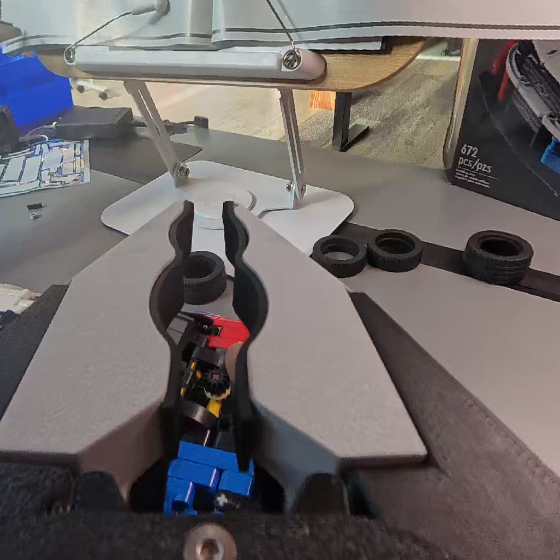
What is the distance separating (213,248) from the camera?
38.9cm

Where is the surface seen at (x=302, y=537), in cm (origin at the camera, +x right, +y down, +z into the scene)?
(0.2, 2.9, 5.5)

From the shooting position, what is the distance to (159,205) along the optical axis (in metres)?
0.450

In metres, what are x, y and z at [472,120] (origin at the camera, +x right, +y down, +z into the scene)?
(0.173, -0.152, 0.431)

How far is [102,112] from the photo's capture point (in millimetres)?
631

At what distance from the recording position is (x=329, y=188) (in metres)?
0.480

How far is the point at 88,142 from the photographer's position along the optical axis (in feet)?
1.943

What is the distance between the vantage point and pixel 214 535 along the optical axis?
0.054 m

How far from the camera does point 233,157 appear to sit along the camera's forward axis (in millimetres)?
547

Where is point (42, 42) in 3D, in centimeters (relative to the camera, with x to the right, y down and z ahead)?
(-20.2, -20.2, 32.8)

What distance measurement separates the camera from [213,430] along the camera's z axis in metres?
0.205

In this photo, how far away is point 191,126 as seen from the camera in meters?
0.642
